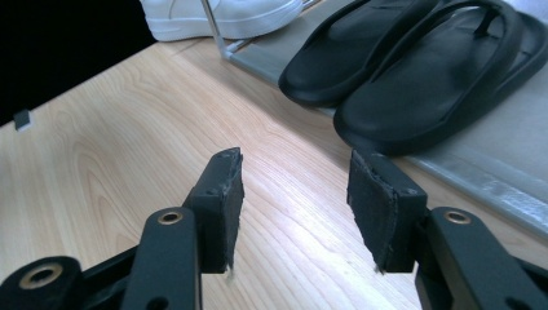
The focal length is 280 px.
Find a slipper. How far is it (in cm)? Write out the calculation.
Position in the image: (471, 53)
Edge pixels: (406, 36), (475, 120)
Size in pixels = √((475 − 406)² + (120 − 36)²) = 109 px
Actual size ≈ 10.5 cm
Distance from the camera = focal length × actual size / size in pixels = 280 × 10.5 / 109 = 27.0 cm
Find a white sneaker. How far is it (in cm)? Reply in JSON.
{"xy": [248, 18], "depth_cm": 40.0}
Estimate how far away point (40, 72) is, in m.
0.487
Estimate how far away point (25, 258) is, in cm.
26.4
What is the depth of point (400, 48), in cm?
27.6
